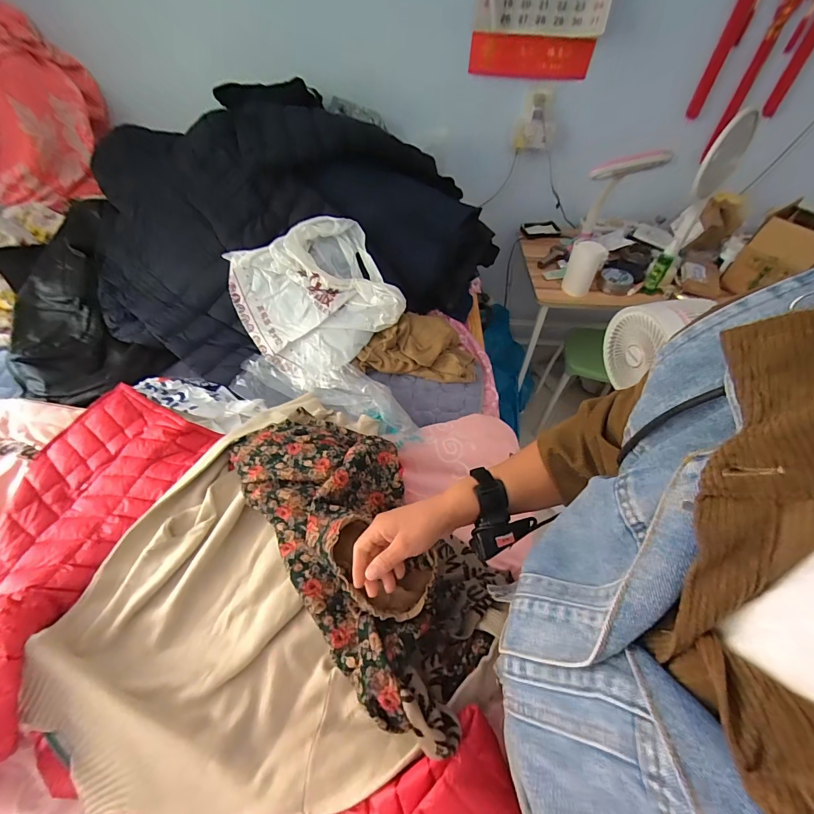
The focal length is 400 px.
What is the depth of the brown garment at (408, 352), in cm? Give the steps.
Opposite edges: (355, 359), (475, 377)
Physical size ≈ 31.4 cm
Size in the image = √((475 − 355)² + (377 − 359)²) = 121 px
Distance = focal length × physical size / size in the image = 400 × 31.4 / 121 = 103.8 cm
